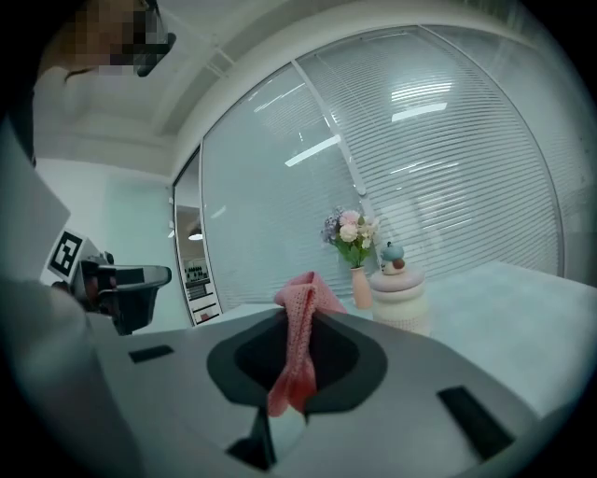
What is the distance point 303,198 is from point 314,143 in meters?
0.274

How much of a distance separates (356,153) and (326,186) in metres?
0.190

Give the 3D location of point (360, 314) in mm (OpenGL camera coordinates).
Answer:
(177, -224, -363)

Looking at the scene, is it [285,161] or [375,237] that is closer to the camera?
[375,237]

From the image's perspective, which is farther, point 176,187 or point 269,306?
point 176,187

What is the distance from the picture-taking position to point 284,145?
66.2 cm

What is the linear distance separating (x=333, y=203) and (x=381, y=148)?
30.5cm

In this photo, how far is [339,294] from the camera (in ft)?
1.830

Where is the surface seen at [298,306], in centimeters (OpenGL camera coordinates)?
(-0.1, -4.9, -9.4)

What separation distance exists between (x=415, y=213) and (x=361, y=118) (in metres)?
0.471

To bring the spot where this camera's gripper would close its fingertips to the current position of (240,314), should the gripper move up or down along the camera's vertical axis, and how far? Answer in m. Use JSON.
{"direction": "down", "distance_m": 0.317}

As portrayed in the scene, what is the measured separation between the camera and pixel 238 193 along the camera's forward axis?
0.813 metres

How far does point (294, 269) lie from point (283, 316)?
0.564m

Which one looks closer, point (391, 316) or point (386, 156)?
point (391, 316)

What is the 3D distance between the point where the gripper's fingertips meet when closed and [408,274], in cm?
12.7

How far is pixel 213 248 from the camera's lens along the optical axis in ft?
3.109

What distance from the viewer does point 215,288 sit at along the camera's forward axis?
94.4 centimetres

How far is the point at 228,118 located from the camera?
0.916 m

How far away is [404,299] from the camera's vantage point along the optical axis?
12.0cm

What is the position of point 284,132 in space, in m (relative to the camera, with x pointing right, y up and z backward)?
(-0.087, 0.577, -0.662)

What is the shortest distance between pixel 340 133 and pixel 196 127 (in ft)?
5.774

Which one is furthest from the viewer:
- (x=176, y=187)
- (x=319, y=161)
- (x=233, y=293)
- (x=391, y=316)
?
(x=176, y=187)

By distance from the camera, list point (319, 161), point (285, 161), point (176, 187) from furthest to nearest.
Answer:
point (176, 187)
point (285, 161)
point (319, 161)

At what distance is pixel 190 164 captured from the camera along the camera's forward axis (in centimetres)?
133.5

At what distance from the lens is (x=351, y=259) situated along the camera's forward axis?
1.312ft

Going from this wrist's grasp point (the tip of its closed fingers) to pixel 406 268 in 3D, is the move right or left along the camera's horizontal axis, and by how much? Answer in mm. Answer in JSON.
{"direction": "right", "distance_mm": 128}

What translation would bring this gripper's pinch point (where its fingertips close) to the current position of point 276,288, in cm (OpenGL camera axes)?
(-11.3, -20.6, -58.5)
